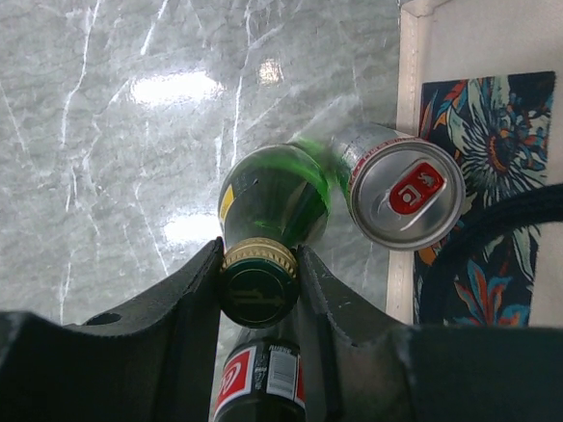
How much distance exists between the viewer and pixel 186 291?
0.294ft

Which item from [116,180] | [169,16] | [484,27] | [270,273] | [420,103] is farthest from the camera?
[116,180]

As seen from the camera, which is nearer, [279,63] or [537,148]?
[537,148]

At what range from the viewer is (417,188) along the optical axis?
16.9 cm

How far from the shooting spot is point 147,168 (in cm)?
31.1

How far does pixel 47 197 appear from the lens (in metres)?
0.323

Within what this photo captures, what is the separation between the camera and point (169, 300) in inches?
3.37

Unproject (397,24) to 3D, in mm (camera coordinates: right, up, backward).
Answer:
(84, 135, -271)

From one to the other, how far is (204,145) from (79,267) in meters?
0.166

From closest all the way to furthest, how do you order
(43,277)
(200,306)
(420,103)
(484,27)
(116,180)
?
1. (200,306)
2. (484,27)
3. (420,103)
4. (116,180)
5. (43,277)

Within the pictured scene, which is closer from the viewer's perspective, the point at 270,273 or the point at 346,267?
the point at 270,273

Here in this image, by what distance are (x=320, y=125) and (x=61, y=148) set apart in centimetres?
21.6

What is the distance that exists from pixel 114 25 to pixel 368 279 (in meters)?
0.289

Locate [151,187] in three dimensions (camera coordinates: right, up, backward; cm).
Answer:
(-10.9, 2.0, -31.5)

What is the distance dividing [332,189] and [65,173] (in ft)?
0.741

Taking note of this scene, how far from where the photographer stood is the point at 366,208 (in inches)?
6.86

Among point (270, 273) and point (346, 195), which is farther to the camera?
point (346, 195)

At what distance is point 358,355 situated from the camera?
32 millimetres

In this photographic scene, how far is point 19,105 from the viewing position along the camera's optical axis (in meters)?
0.302

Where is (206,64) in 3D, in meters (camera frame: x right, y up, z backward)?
(-0.057, 0.112, -0.286)

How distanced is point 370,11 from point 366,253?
188 mm

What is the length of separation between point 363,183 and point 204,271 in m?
0.090

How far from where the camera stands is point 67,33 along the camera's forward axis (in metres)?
0.285
